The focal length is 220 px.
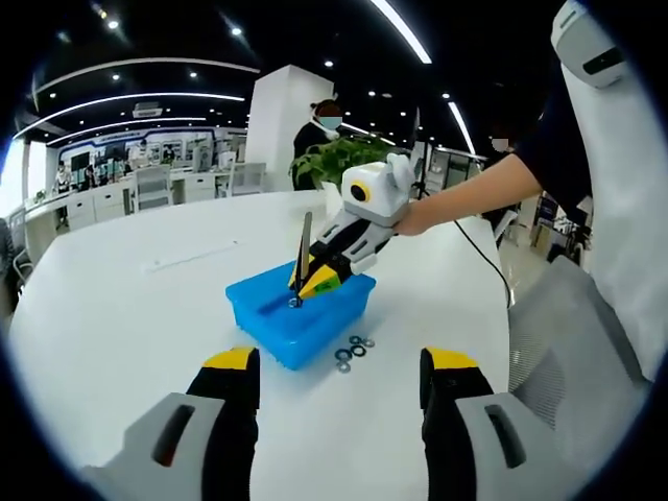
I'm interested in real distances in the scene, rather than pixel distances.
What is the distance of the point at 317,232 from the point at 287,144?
2.945m

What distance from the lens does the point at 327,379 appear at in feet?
0.658

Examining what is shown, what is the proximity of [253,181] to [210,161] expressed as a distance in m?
1.121

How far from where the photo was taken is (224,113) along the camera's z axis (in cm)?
450.6

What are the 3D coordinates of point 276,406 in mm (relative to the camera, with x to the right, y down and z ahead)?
(-57, 142, 160)

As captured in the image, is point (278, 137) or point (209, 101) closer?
point (278, 137)

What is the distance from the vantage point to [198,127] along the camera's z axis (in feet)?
14.670

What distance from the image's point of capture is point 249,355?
0.097m

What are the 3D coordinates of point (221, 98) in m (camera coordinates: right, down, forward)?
(-2.699, -3.553, 3.668)

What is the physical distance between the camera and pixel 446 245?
68.1 cm

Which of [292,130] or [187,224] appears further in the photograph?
[292,130]

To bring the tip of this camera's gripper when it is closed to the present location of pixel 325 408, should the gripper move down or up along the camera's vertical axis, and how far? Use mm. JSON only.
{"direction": "down", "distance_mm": 87}

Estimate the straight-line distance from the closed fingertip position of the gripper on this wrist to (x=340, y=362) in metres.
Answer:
0.127

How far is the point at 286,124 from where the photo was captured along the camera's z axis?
9.429ft

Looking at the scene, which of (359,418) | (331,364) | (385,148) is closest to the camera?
(359,418)

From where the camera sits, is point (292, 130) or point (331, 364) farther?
point (292, 130)

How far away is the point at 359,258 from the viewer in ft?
0.816

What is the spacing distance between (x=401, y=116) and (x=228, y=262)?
212.59 inches

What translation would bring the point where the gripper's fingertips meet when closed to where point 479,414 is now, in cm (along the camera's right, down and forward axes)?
(4.2, -0.6, -7.1)

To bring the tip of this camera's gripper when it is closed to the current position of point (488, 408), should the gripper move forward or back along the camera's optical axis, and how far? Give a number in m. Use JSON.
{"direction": "back", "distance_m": 0.069}

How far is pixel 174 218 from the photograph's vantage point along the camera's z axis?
618mm

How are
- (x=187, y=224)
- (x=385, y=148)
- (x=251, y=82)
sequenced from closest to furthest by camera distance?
(x=187, y=224), (x=385, y=148), (x=251, y=82)

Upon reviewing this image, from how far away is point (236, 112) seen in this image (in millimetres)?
4517

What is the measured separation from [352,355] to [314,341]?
5.4 centimetres

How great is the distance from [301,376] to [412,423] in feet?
0.404

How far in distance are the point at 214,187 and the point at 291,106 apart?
1708 mm

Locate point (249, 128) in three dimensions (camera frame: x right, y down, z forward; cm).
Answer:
(-156.0, -217.5, 324.8)
